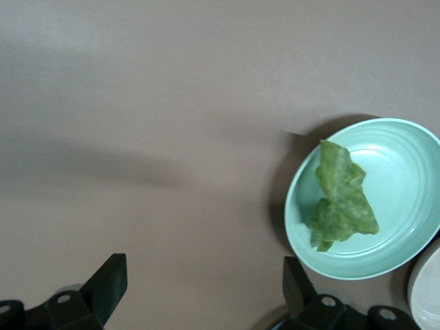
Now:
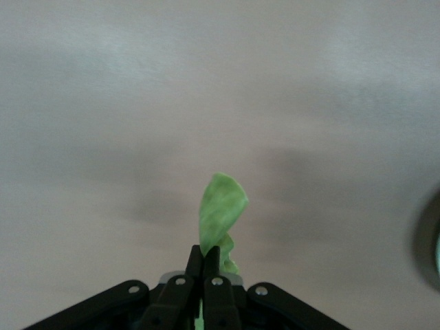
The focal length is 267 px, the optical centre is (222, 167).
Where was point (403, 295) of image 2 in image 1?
[267, 260]
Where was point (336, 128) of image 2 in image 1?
[195, 70]
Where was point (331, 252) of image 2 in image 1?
[194, 210]
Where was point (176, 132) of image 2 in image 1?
[10, 50]
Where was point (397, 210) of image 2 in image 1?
[260, 167]
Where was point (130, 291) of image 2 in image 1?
on the gripper
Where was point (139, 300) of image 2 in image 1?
on the gripper
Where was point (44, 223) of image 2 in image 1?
out of view
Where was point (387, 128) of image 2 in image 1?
[247, 77]
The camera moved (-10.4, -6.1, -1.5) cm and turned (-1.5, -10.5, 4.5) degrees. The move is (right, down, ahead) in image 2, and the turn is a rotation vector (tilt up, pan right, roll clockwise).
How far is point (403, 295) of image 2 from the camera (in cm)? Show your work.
Match in image 1: (267, 260)
Lens distortion: small
Without the rotation = (267, 260) rotated by (1.5, 10.5, -4.5) degrees = (326, 251)
Shift in x = 326 − 403 = -77 px
Pixels from centre = 326 − 222 = 104 px
Depth = (focal length × move right − pixels from centre × move ahead) ÷ shift = (267 × (-10.4) − 104 × (-1.5)) ÷ (-77) = (-2776.8 − (-156)) ÷ (-77) = -2620.8 ÷ (-77) = 34.0 cm
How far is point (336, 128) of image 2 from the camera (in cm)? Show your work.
Match in image 1: (195, 70)
Lens distortion: small
Without the rotation = (195, 70) rotated by (1.5, 10.5, -4.5) degrees = (236, 63)
Shift in x = 236 − 336 = -100 px
Pixels from centre = 236 − 222 = 14 px
Depth = (focal length × move right − pixels from centre × move ahead) ÷ shift = (267 × (-10.4) − 14 × (-1.5)) ÷ (-100) = (-2776.8 − (-21)) ÷ (-100) = -2755.8 ÷ (-100) = 27.6 cm
